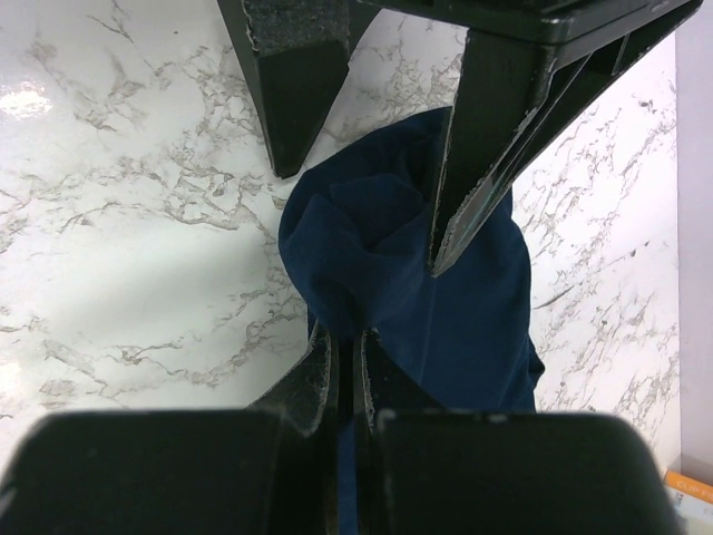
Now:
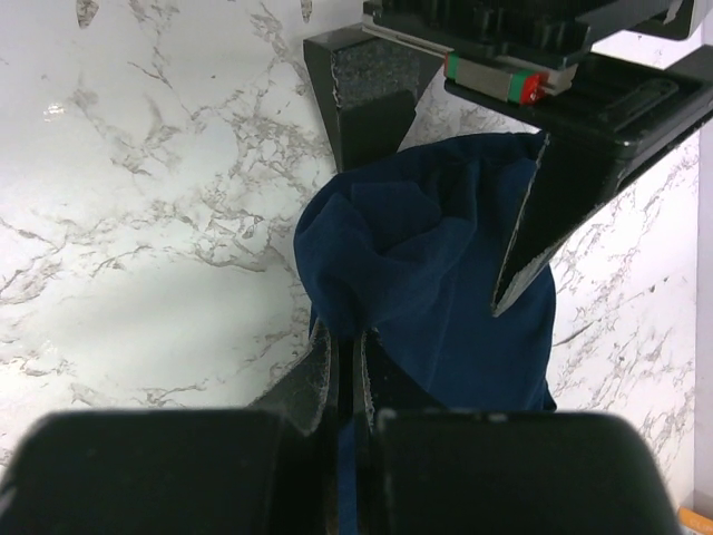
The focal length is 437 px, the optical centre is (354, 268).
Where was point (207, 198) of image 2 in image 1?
[175, 155]
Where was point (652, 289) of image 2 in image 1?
[633, 253]
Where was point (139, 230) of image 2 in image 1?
[107, 186]
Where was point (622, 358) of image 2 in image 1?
[605, 322]
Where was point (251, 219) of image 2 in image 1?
[221, 176]
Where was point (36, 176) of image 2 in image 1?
out of view
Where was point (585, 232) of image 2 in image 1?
[563, 194]
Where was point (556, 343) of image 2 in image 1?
[537, 306]
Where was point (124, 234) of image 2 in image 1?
[91, 190]
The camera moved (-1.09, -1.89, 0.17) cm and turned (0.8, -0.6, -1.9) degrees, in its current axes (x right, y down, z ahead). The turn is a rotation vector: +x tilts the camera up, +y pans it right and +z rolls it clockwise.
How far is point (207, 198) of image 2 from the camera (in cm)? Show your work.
Same point in image 1: (175, 155)
Lens distortion: small
Corrected for the turn = (175, 155) rotated by (-0.8, 0.6, 1.9) degrees = (185, 156)
Shift in y = 156 - 198 = -42 px
Pixels from centre = 156 - 268 = -112 px
Depth = (focal length * move down - pixels from centre * move ahead) / shift = (437 * (-1.89) - (-112) * 0.17) / (-42) = (-825.93 - (-19.04)) / (-42) = -806.89 / (-42) = 19.2 cm
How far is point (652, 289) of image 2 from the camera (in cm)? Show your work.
Same point in image 1: (633, 253)
Lens distortion: small
Corrected for the turn = (633, 253) rotated by (-0.8, 0.6, 1.9) degrees = (640, 268)
Shift in y = 268 - 289 = -21 px
Pixels from centre = 268 - 268 = 0 px
Depth = (focal length * move down - pixels from centre * move ahead) / shift = (437 * (-1.89) - 0 * 0.17) / (-21) = (-825.93 - 0) / (-21) = -825.93 / (-21) = 39.3 cm
